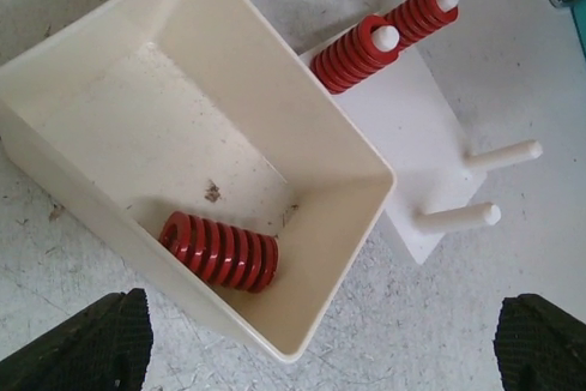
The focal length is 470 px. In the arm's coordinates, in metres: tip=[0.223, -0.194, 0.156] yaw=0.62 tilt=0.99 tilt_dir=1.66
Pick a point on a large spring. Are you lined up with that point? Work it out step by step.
Large spring: pixel (368, 48)
Where the gripper would land, going straight down: (128, 326)
Error right in the image ≈ 0.088 m
Error up in the image ≈ 0.145 m
Image right, in the arm's axes = (cos(yaw), sin(yaw)) = (cos(0.62), sin(0.62)) = (0.814, 0.581)
Image up, in the arm's axes = (-sin(yaw), cos(yaw)) = (-0.581, 0.814)
Move = error right × image right + error up × image up = 0.088 × (0.814, 0.581) + 0.145 × (-0.581, 0.814) = (-0.013, 0.169) m
New position = tip + move = (0.223, -0.194) + (-0.013, 0.169) = (0.210, -0.025) m
Distance to move = √((-0.013)² + 0.169²) = 0.169 m
Lined up (within 0.02 m)? 0.169 ≥ 0.02, so no
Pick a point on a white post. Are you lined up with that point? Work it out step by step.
White post: pixel (475, 216)
Where the gripper would land, going straight down: (128, 326)
Error right in the image ≈ 0.172 m
Error up in the image ≈ 0.062 m
Image right, in the arm's axes = (cos(yaw), sin(yaw)) = (cos(0.62), sin(0.62)) = (0.814, 0.581)
Image up, in the arm's axes = (-sin(yaw), cos(yaw)) = (-0.581, 0.814)
Move = error right × image right + error up × image up = 0.172 × (0.814, 0.581) + 0.062 × (-0.581, 0.814) = (0.104, 0.150) m
New position = tip + move = (0.223, -0.194) + (0.104, 0.150) = (0.327, -0.044) m
Distance to move = √(0.104² + 0.150²) = 0.183 m
Lined up (within 0.02 m)? 0.183 ≥ 0.02, so no
